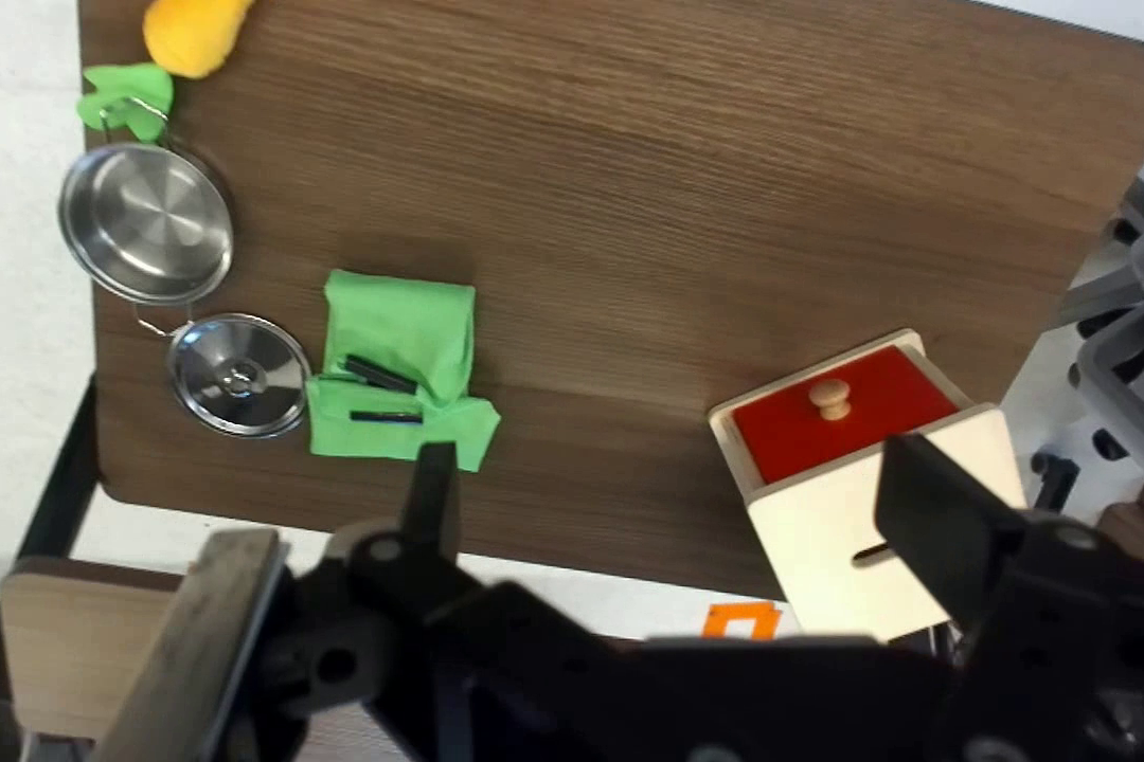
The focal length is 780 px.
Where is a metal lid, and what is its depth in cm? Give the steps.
Location: (236, 358)
Opposite edges: (167, 364), (303, 384)
Size in the image = sqrt((303 - 167)^2 + (384 - 364)^2) = 137 px
Real size ≈ 9.3 cm
Depth = focal length * real size / size in the image = 780 * 9.3 / 137 = 52.9 cm
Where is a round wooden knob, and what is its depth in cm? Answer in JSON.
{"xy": [829, 393], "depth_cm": 50.8}
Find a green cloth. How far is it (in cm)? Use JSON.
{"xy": [400, 321], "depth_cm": 50.5}
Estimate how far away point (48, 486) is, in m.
0.563
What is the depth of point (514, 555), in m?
0.622
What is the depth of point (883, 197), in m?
0.491
